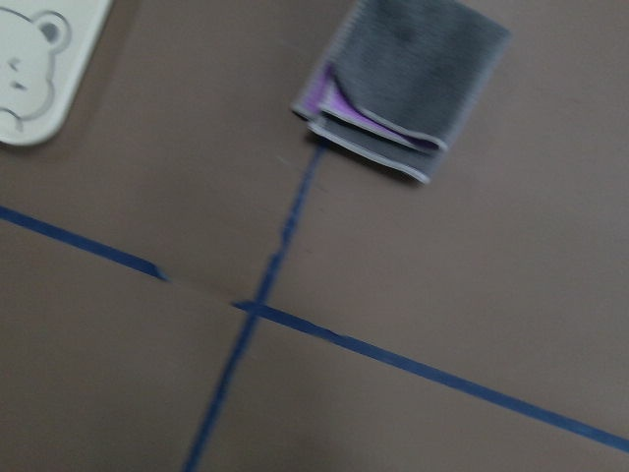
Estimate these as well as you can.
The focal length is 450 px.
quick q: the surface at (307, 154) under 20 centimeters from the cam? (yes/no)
no
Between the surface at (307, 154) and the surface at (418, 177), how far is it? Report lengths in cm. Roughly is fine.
9 centimeters or so.
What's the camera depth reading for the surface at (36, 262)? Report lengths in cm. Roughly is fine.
It's roughly 36 centimeters from the lens.
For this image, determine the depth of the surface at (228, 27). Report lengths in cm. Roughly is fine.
It's about 36 centimeters away.
